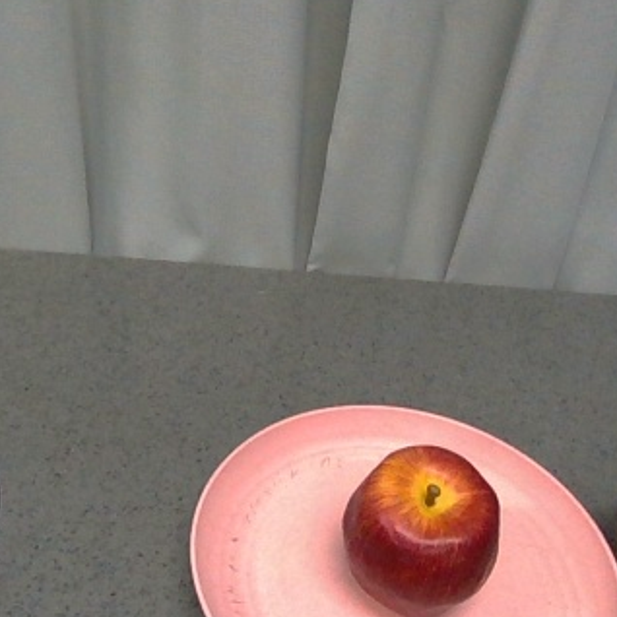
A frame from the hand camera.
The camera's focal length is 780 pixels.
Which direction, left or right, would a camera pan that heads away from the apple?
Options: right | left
left

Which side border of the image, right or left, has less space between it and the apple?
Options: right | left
right

